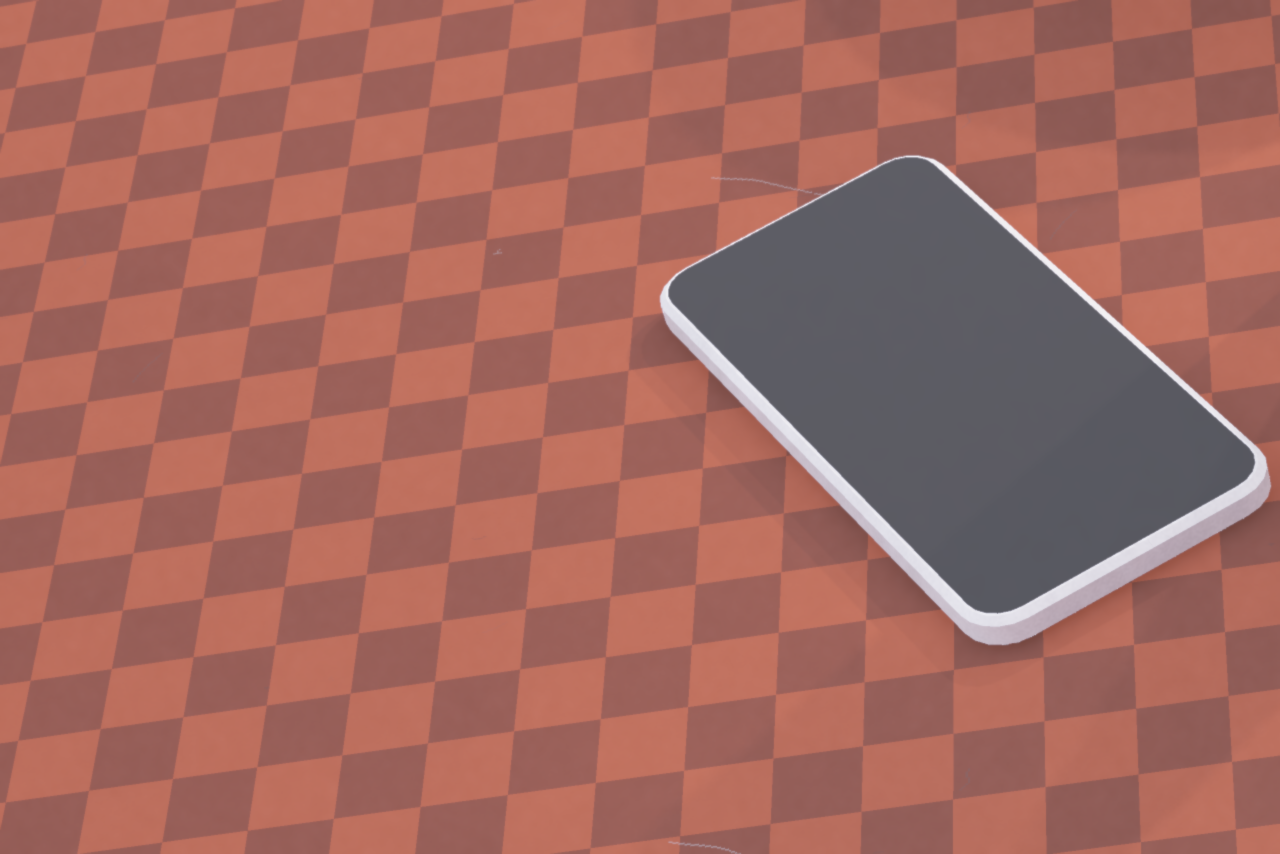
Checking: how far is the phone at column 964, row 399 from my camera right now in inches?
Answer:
40.8
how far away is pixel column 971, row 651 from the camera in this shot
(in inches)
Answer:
39.0
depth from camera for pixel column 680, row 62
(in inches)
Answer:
45.8
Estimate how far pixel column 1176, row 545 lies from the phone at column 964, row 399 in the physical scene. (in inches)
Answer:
2.5
